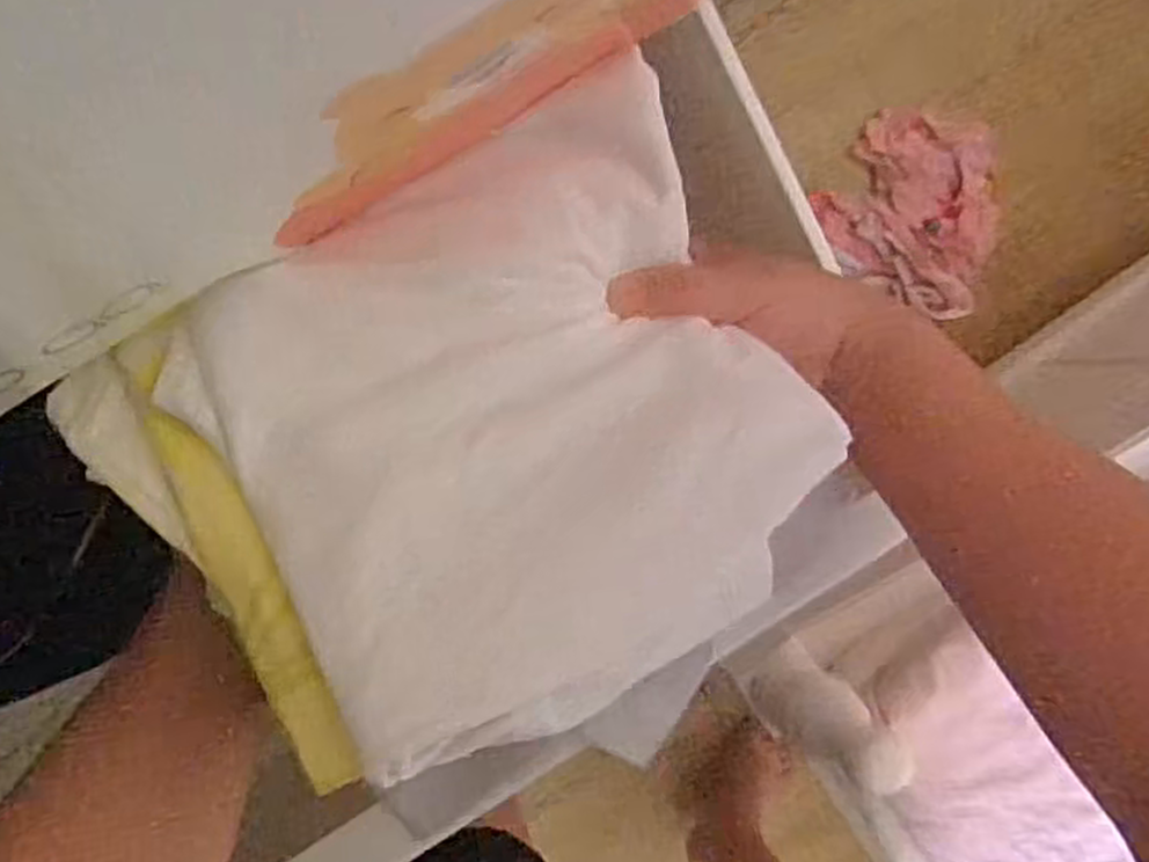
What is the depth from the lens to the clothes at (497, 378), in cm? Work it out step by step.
Edges: (50, 414), (655, 71)
Physical size parallel to the image plane ≈ 25.1 cm
Size in the image = sqrt((655 - 50)^2 + (414 - 71)^2) = 695 px
Focal length ≈ 910 px
Distance = focal length * physical size / size in the image = 910 * 25.1 / 695 = 32.9 cm
